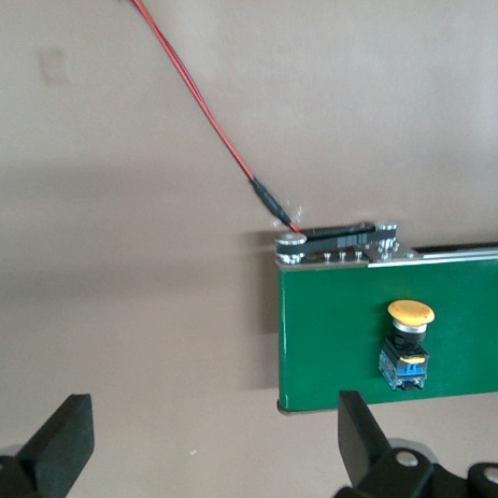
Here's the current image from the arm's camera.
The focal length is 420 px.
| jaw tip to the yellow-capped button located at (411, 314) distance | 26 centimetres |
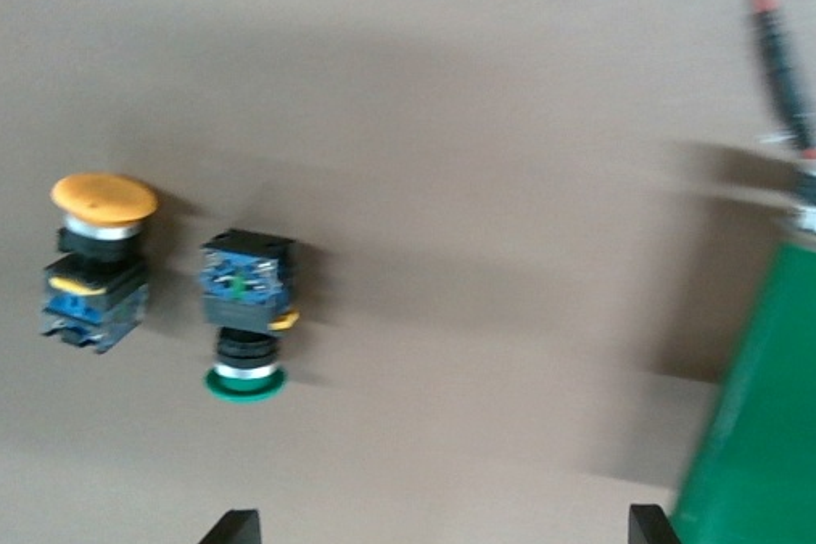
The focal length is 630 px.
| jaw tip to the orange-yellow button located at (98, 198) distance | 21 centimetres |
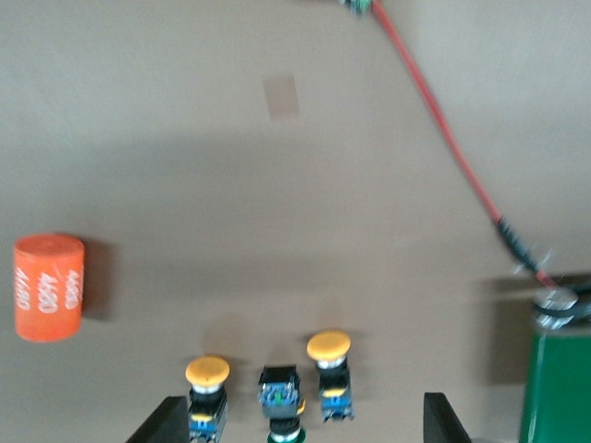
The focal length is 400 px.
| jaw tip to the yellow-capped button located at (331, 345) distance | 19 centimetres |
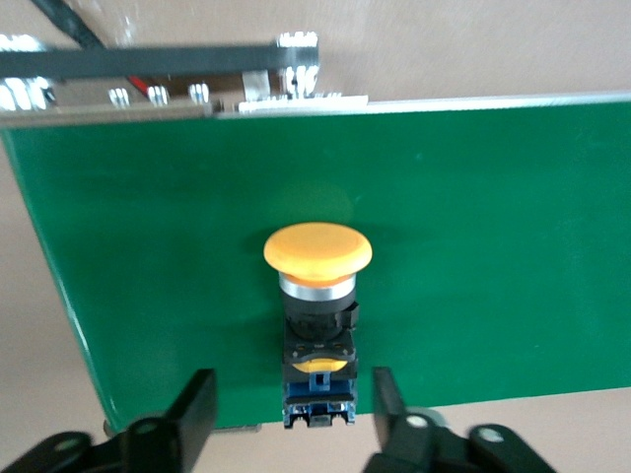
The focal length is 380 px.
| jaw tip to the yellow-capped button located at (316, 253) distance | 6 centimetres |
